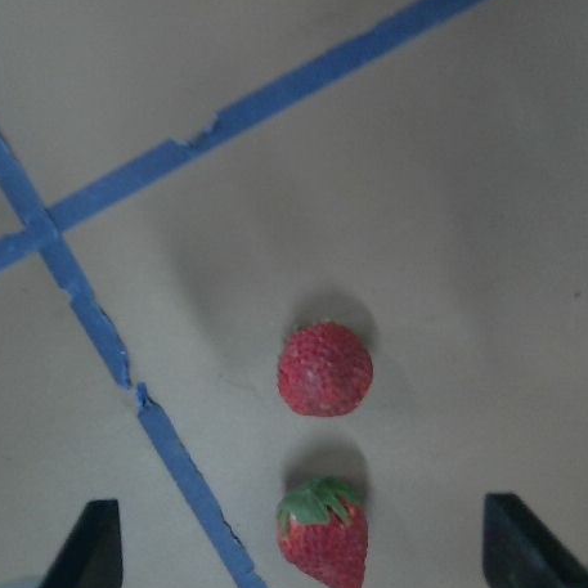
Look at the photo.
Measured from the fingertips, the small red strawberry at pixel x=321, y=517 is 3.9 centimetres away.
